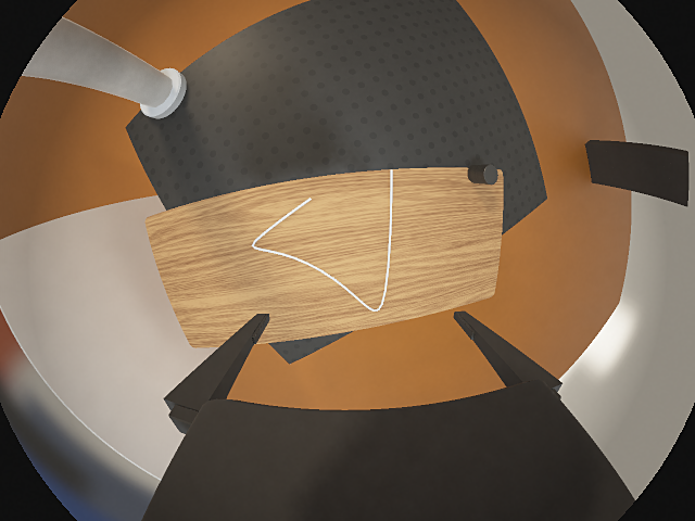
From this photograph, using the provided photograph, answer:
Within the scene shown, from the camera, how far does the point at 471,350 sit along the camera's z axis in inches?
67.01

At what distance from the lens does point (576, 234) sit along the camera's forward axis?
1.535 m

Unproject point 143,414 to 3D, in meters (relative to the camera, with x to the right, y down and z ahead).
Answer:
(-0.407, 0.307, 0.265)

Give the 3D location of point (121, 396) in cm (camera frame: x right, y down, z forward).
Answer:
(-43.6, 26.2, 23.9)

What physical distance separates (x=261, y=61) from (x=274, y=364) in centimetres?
161.5

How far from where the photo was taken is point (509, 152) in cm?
35.6

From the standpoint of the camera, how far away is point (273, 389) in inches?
60.17

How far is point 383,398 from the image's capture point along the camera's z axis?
1730 mm

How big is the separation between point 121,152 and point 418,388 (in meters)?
2.825

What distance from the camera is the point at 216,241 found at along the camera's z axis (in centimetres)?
33.7

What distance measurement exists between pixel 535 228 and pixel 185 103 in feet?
6.891

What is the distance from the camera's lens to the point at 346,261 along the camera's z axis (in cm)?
38.0

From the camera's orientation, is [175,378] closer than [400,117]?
No

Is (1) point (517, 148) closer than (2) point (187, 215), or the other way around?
(2) point (187, 215)

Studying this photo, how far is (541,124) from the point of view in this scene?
1138 mm

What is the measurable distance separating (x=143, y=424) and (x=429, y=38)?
0.906 m

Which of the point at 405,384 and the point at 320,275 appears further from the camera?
the point at 405,384
